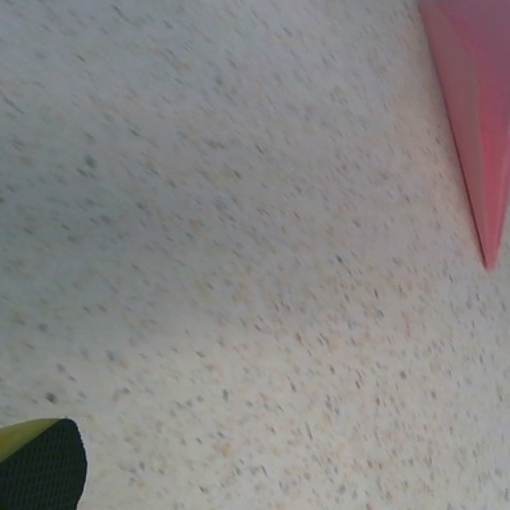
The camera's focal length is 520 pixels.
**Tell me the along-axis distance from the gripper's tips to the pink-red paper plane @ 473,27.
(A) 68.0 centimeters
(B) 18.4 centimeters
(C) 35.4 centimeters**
C

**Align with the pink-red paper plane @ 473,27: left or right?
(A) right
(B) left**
A

